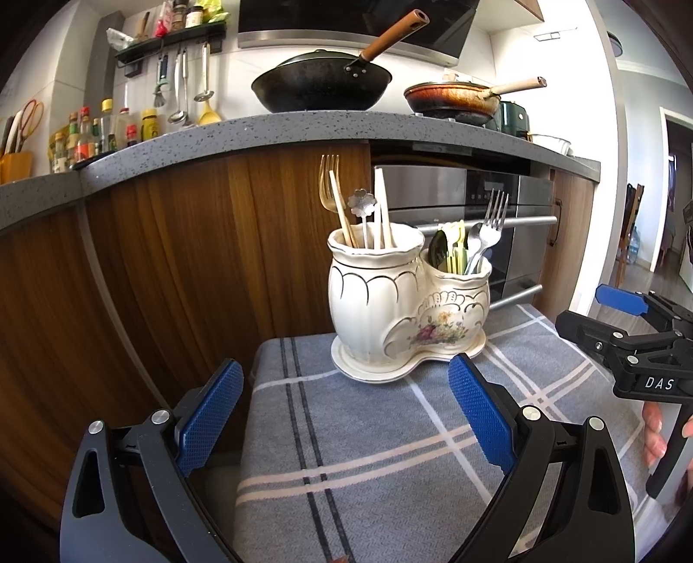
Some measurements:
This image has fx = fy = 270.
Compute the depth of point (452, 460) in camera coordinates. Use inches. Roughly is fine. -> 7in
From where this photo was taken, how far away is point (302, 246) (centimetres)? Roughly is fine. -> 41cm
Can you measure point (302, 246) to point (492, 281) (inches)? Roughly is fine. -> 19in
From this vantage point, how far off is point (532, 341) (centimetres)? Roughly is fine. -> 30cm
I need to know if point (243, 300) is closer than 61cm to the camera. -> Yes
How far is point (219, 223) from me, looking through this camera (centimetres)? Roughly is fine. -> 35cm
